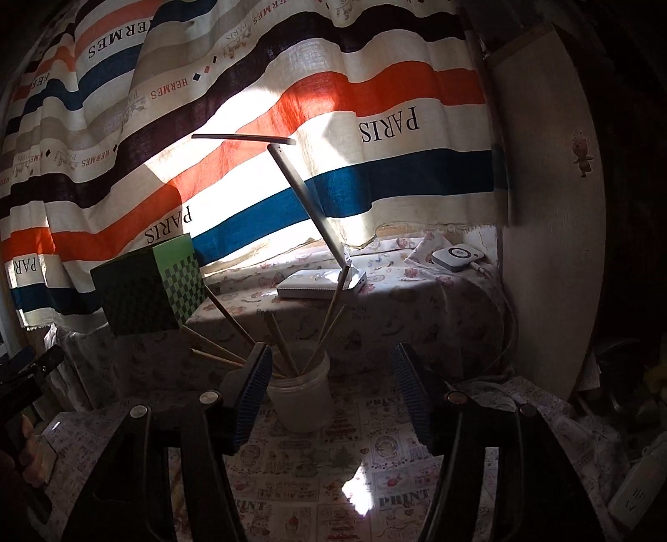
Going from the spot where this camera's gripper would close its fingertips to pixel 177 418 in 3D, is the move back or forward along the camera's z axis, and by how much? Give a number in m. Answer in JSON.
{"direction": "back", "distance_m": 0.066}

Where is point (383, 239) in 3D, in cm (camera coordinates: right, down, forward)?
(10.0, -8.5, 49.9)

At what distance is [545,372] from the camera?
262mm

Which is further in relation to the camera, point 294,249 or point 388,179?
point 294,249

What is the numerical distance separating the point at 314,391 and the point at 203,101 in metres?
0.546

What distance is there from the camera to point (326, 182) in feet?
1.052

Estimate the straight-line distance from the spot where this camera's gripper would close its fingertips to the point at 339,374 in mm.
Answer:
307

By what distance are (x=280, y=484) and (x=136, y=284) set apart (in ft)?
1.148

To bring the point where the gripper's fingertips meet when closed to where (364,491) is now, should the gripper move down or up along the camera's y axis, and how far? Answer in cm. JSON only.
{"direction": "down", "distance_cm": 18.8}

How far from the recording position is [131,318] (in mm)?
331

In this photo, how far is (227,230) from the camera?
1.462 ft

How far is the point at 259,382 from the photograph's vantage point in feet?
0.314

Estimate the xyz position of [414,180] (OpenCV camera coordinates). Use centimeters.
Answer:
(12.0, -15.0, 34.5)

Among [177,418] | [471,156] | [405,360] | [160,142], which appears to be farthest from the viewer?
[160,142]

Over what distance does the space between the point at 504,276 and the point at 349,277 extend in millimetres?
261

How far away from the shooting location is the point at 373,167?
0.384 metres

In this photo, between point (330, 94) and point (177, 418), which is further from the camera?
point (330, 94)

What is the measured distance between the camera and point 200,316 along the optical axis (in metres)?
0.376

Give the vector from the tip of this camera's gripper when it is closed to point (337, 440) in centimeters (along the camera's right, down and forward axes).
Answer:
(0.4, 16.9, 15.6)

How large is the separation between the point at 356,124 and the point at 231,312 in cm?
33.6

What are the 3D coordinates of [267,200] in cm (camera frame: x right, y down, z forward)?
(-11.7, -14.4, 42.6)

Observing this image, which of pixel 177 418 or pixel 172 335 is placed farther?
pixel 172 335

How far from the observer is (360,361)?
406 millimetres

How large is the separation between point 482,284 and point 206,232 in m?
0.507

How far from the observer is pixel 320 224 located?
14.08 inches

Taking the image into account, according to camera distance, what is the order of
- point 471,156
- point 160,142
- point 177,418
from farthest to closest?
point 160,142 → point 471,156 → point 177,418

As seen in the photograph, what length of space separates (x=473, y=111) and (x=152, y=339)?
2.137 feet
